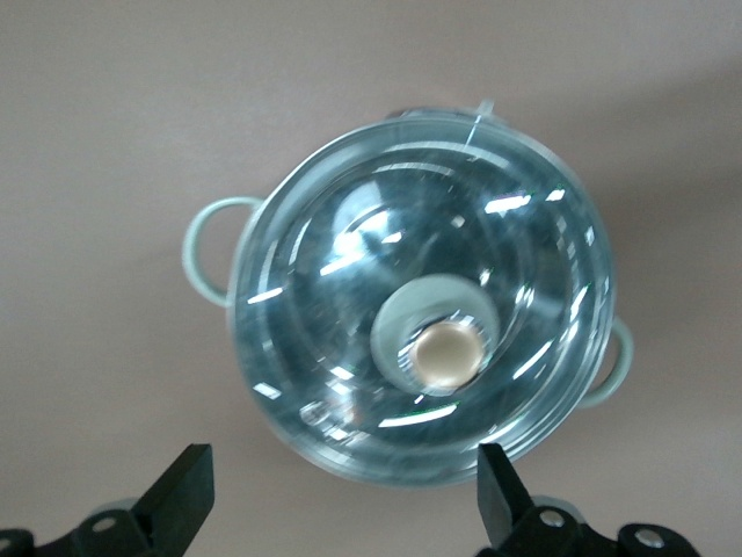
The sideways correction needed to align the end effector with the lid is 0.036 m right.
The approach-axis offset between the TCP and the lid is 0.087 m.
